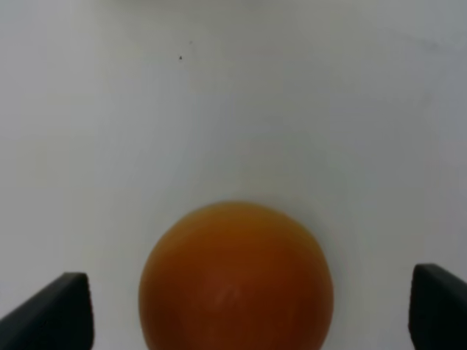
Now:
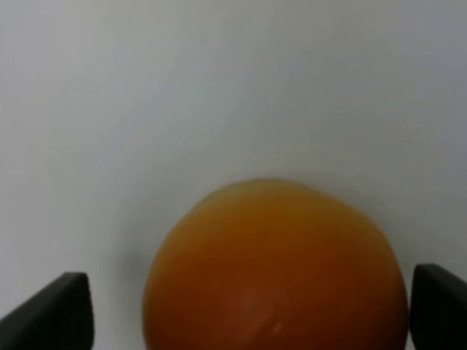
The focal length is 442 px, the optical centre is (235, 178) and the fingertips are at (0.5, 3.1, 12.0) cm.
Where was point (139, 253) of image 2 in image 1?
[134, 258]
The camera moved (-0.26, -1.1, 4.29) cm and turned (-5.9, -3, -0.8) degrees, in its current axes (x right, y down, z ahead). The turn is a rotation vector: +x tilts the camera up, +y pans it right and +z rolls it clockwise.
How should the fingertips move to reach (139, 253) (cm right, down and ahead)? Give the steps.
Same point in image 1: (134, 258)
Lens distortion: small
Without the rotation = (134, 258) rotated by (5.9, 3, 0.8) degrees = (158, 210)
Shift in y = 210 - 253 = -43 px
Pixels from centre = 210 - 178 = 32 px
Depth = (focal length × move down - pixels from centre × move ahead) / shift = (442 × (-1.1) - 32 × 4.29) / (-43) = (-486.2 - 137.28) / (-43) = -623.48 / (-43) = 14.5 cm
Right of the camera = (x - centre x) × depth / focal length = (139 - 235) × 14.5 / 442 = -3.1 cm
Down from the camera = (y - centre y) × depth / focal length = (253 - 178) × 14.5 / 442 = 2.5 cm
Offset = (right, down, depth) - fingertips = (-3.1, 2.5, 14.5) - (0.5, 3.1, 12.0) = (-3.6, -0.6, 2.5) cm
Would closing now pinch that exact spot? no
